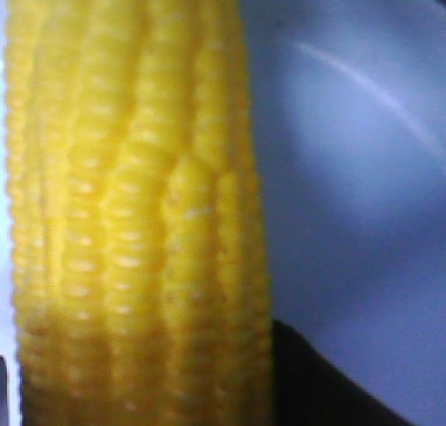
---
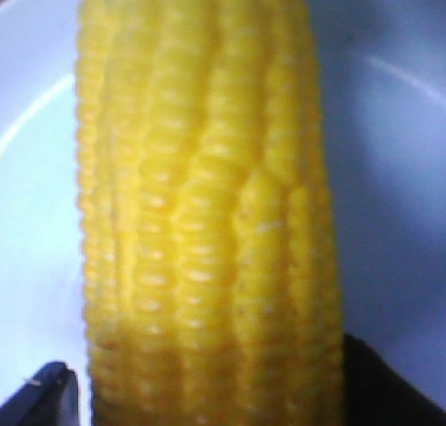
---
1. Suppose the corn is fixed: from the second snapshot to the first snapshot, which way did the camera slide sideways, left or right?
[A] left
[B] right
[B] right
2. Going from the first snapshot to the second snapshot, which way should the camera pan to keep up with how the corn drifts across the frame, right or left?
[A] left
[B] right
[B] right
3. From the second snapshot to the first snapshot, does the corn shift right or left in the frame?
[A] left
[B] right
[A] left
